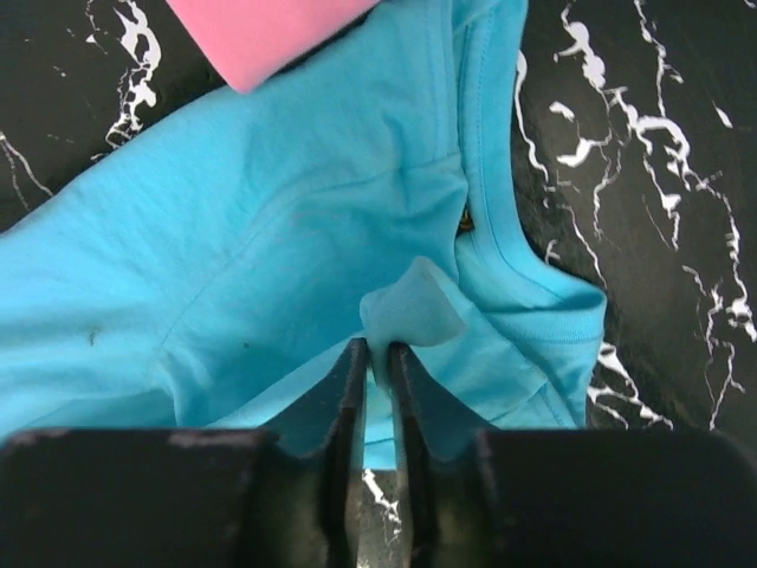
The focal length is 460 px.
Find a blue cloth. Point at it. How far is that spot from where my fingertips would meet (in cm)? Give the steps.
Where the fingertips would meet: at (377, 349), depth ≈ 14.9 cm
Blue cloth: at (195, 281), depth ≈ 23.7 cm
Forward = object depth − fingertip depth = 23.7 − 14.9 = 8.8 cm
Right of the fingertips ≈ -9.4 cm
Down from the fingertips ≈ -2.3 cm
Distance = √(forward² + right² + down²) = √(8.8² + (-9.4)² + (-2.3)²) = 13.1 cm
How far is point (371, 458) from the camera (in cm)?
27.0
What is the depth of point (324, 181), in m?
0.21
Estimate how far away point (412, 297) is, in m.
0.15
